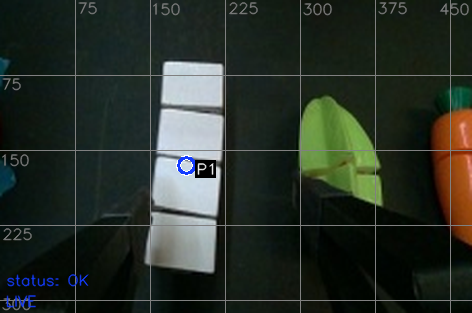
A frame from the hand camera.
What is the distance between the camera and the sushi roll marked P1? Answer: Roughly 17.0 centimetres.
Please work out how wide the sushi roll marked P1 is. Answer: Roughly 3.3 centimetres.
